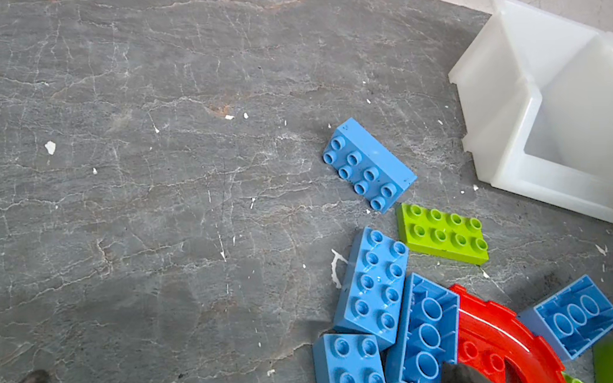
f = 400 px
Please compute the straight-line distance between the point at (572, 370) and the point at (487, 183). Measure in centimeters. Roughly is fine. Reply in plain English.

I'd say 14 cm.

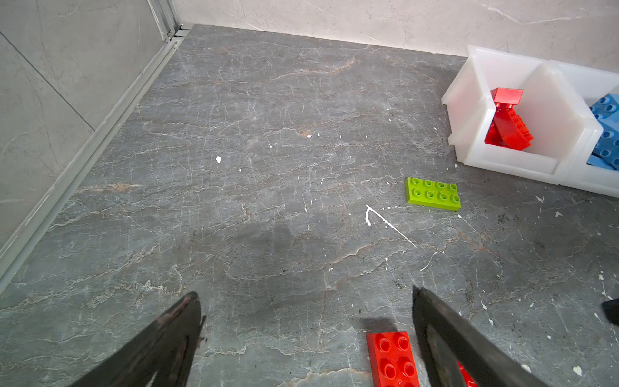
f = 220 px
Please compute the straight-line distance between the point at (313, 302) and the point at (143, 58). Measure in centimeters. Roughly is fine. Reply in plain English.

I'd say 54 cm.

